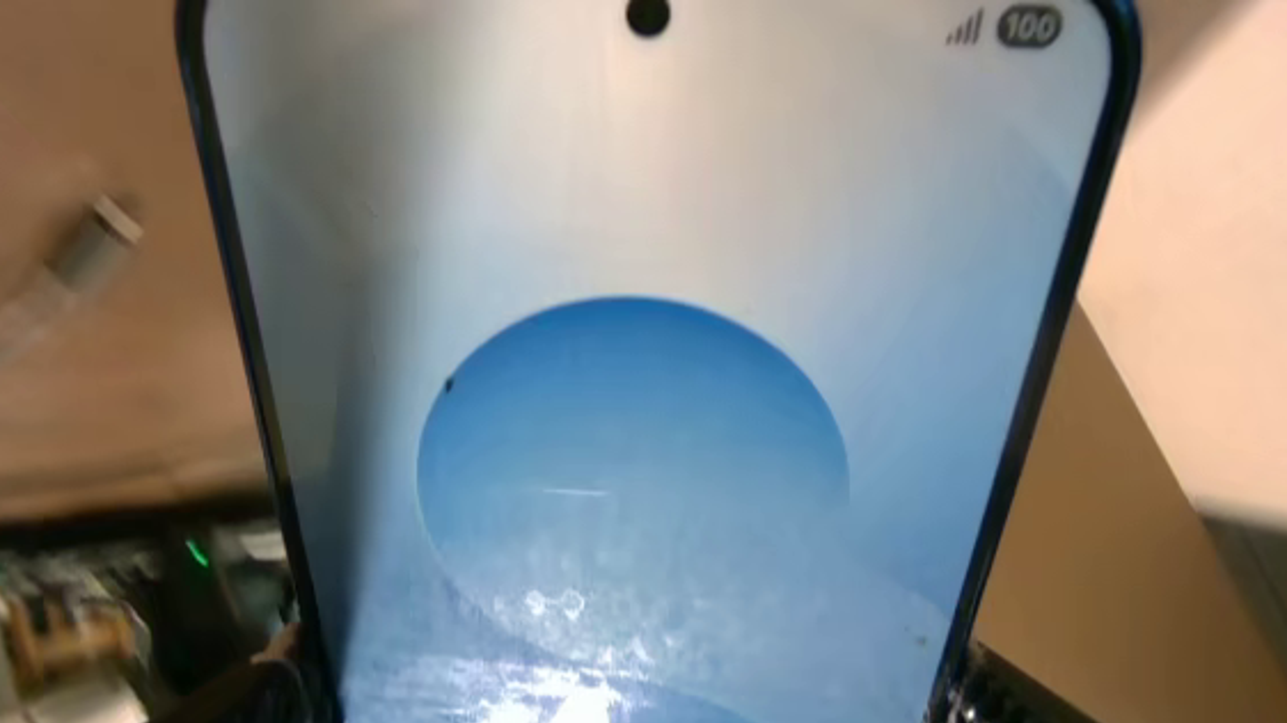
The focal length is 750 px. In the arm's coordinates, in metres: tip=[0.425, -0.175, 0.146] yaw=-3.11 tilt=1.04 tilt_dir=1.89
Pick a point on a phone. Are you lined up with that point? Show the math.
Phone: pixel (653, 243)
Spot straight below the gripper: (628, 676)
Gap right in the image: about 0.022 m
Gap up in the image: about 0.033 m
Image right, in the arm's axes = (cos(yaw), sin(yaw)) = (cos(-3.11), sin(-3.11)) = (-1.000, -0.032)
Image up, in the arm's axes = (-sin(yaw), cos(yaw)) = (0.032, -1.000)
Move = gap right * image right + gap up * image up = 0.022 * (-1.000, -0.032) + 0.033 * (0.032, -1.000) = (-0.021, -0.034) m
New position = tip + move = (0.425, -0.175) + (-0.021, -0.034) = (0.404, -0.209) m
Length of the move = sqrt((-0.021)^2 + (-0.034)^2) = 0.040 m
Lined up (within 0.02 m)? 0.040 >= 0.02, so no
